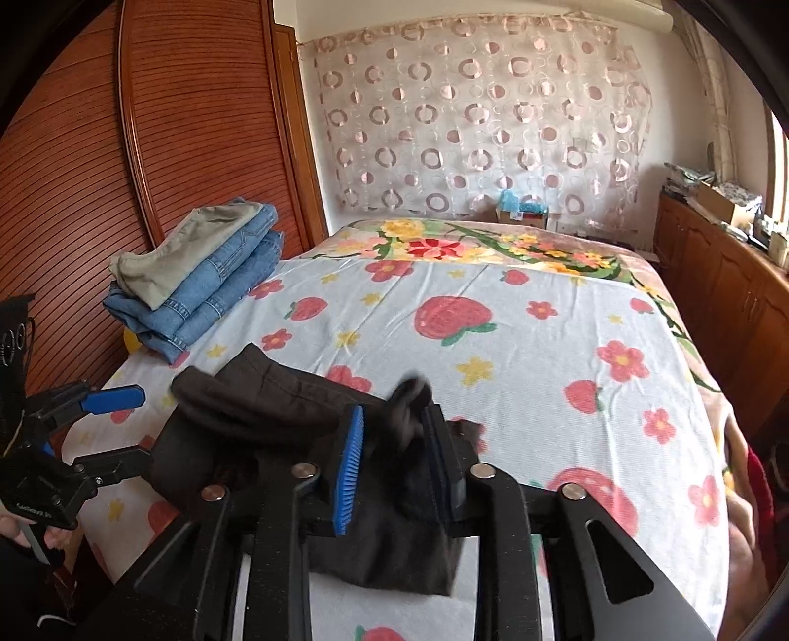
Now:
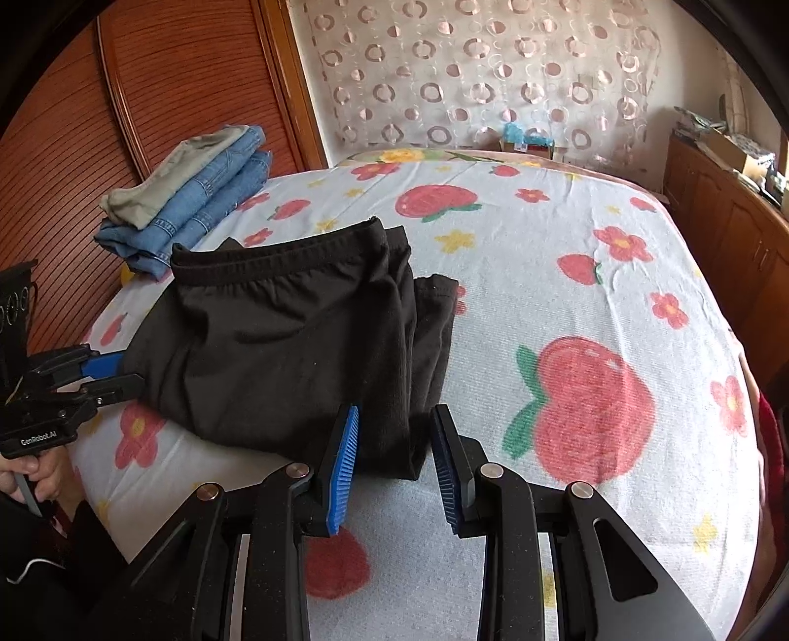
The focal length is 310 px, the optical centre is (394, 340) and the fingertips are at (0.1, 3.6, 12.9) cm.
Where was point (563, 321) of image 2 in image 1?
[567, 454]
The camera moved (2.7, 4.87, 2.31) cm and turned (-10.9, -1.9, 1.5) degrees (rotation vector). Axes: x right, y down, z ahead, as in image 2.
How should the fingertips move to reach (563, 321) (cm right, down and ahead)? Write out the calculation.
Same point in image 1: (567, 454)
Lens distortion: too large to triangulate
Estimated depth ≈ 15.3 cm
Right of the camera ≈ 9.3 cm
Down from the camera ≈ -1.0 cm
From the fingertips = (right, down, depth) - fingertips = (9.3, -1.0, 15.3) - (0.1, 3.6, 12.9) = (9.2, -4.6, 2.4) cm
Between the fingers? no
